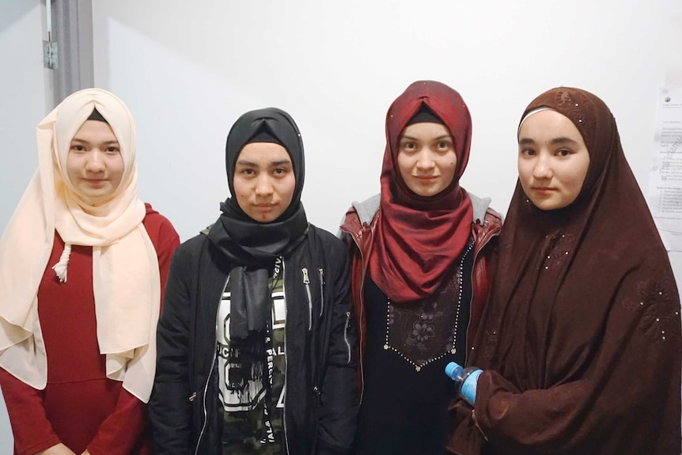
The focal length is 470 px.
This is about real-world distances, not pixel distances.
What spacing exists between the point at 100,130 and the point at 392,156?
29.2 inches

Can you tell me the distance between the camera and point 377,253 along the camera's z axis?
4.09 feet

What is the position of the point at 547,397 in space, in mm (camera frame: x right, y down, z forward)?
(422, 347, 964)

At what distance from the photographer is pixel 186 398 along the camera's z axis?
1.19m

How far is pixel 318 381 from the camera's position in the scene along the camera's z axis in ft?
3.90

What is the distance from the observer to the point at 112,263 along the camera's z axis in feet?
3.94

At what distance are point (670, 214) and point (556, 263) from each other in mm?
921

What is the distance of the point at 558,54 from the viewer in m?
1.63

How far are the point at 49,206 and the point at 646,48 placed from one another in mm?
1896

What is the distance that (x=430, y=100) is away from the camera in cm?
117

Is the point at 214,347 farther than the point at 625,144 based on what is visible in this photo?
No

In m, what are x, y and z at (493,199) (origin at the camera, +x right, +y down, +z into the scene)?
(0.56, -0.10, 1.73)

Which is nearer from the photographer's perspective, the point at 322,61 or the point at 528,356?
the point at 528,356

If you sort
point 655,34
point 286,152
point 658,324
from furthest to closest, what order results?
point 655,34 → point 286,152 → point 658,324

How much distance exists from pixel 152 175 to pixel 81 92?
67 centimetres

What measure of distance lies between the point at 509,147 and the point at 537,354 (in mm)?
881

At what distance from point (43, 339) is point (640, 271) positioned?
1.37 meters

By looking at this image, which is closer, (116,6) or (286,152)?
(286,152)

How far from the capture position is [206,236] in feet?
4.02

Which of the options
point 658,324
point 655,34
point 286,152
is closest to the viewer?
point 658,324

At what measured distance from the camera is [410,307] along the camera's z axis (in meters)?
1.19

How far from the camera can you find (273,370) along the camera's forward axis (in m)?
1.15

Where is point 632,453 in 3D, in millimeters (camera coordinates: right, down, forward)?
(588, 455, 954)
